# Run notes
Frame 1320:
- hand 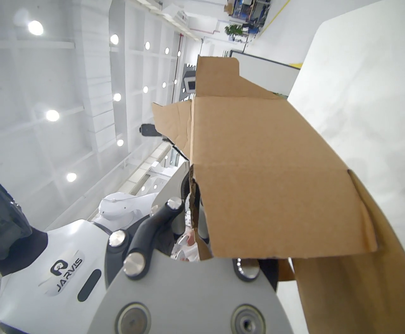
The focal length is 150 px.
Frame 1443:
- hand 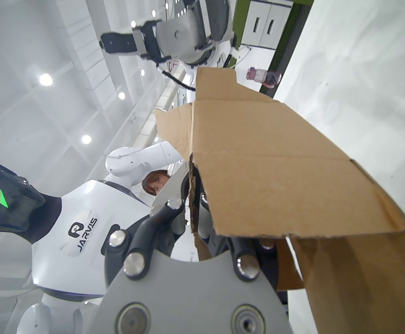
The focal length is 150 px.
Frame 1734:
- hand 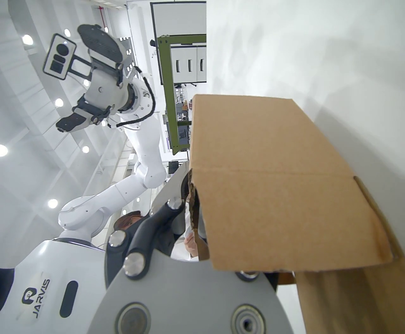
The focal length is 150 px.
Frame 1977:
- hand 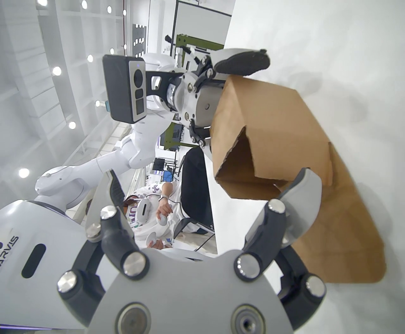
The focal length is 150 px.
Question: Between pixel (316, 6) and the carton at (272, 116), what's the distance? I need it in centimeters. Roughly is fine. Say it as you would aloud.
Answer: Thirteen centimetres.

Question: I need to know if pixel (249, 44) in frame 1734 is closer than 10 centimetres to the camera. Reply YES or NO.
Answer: NO.

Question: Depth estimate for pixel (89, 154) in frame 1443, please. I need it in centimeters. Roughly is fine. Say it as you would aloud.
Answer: Four hundred twenty-six centimetres.

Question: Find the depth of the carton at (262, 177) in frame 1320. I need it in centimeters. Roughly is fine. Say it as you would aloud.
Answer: Seven centimetres.

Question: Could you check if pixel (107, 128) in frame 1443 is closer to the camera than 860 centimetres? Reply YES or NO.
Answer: YES.

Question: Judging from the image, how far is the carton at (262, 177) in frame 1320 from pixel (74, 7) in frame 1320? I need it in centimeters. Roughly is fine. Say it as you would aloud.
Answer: Five hundred twelve centimetres.

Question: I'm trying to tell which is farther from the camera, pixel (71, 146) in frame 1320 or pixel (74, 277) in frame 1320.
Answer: Pixel (71, 146) in frame 1320.

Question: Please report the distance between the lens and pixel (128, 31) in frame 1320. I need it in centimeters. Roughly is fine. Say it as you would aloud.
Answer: Four hundred two centimetres.

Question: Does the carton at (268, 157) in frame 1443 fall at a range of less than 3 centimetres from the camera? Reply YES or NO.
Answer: NO.

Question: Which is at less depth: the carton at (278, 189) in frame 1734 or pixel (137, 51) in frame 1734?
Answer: The carton at (278, 189) in frame 1734.

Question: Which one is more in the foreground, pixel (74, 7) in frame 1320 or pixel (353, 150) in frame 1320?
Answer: Pixel (353, 150) in frame 1320.

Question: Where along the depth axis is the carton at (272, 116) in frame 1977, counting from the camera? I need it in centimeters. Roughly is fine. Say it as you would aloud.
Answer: Twelve centimetres.

